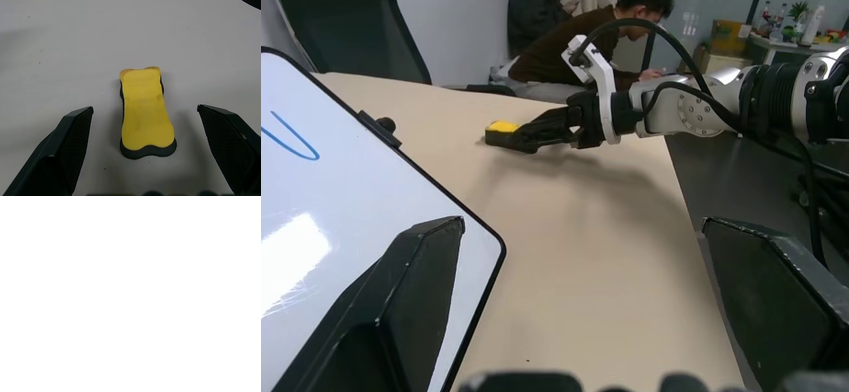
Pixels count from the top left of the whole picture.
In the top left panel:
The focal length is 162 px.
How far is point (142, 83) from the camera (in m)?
0.119
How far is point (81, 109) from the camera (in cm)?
9.4
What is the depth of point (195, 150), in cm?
10.6
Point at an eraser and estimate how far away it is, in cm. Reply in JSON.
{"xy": [146, 112], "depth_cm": 10.6}
